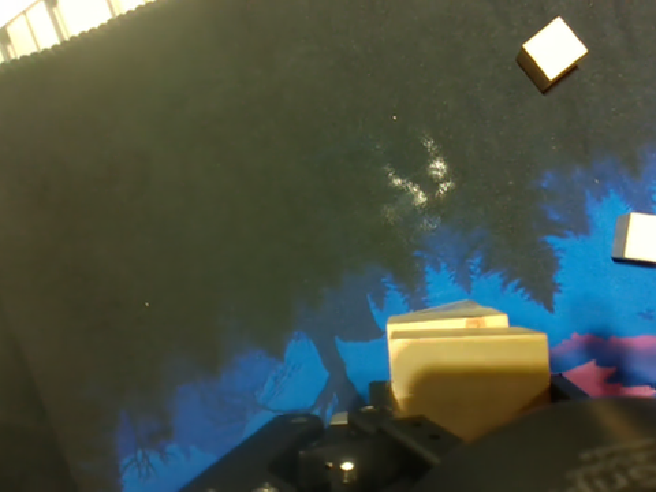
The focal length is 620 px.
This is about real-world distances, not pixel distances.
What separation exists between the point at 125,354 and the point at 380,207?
0.217 meters

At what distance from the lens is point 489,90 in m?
0.433

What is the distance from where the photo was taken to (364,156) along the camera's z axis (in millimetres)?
445

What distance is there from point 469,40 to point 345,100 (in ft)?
0.321

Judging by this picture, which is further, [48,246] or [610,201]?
[48,246]

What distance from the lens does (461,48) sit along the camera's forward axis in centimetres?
43.7

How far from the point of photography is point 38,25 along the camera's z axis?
1.583ft

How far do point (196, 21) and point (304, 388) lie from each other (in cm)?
28.0

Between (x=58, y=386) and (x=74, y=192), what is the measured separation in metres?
0.144

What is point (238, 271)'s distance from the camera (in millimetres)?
455

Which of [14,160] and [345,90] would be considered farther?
[14,160]

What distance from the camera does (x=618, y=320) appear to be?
41.8 cm

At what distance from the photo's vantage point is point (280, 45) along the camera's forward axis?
454 mm

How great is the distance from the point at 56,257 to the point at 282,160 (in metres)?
0.183

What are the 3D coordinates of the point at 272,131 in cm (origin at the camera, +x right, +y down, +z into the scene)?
(-4.0, -8.3, 45.4)

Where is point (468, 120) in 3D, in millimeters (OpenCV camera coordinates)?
(100, -89, 435)

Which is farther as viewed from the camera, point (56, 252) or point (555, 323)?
point (56, 252)

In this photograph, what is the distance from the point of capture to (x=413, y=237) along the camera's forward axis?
0.439m

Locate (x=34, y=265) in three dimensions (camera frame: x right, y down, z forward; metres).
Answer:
(-0.218, 0.015, 0.476)

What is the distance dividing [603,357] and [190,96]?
13.74 inches

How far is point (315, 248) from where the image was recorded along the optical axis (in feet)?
1.470
